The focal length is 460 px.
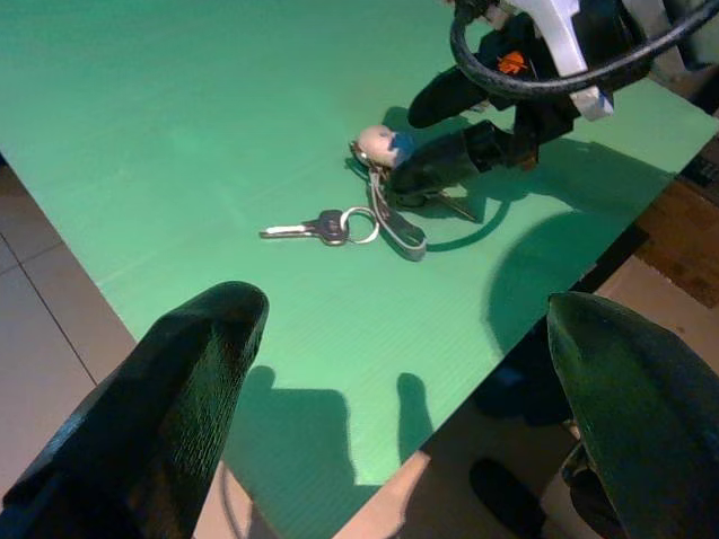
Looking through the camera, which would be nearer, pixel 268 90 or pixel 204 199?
pixel 204 199

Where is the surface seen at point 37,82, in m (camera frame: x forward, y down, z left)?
(0.307, -0.126, 0.216)

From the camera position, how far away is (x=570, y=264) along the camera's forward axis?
284 millimetres

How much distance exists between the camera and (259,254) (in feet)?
0.83

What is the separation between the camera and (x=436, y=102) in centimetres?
26.9

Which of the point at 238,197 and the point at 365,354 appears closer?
the point at 365,354

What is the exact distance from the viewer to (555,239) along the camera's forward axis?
292mm

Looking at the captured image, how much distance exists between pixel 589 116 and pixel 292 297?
162mm

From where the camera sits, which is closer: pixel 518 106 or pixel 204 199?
pixel 518 106

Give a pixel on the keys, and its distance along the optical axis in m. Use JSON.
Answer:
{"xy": [360, 218], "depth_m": 0.279}

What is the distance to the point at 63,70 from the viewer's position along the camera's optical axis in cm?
31.8

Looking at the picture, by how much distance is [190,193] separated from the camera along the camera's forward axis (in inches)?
10.66

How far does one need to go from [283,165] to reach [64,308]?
0.71 metres

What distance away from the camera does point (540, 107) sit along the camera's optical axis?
20.6 cm

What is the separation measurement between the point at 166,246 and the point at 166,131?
94mm

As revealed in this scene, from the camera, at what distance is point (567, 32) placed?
18.2cm

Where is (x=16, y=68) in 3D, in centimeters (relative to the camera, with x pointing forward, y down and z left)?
(31.2, -13.8, 23.4)

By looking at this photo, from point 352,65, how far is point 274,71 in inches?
2.48
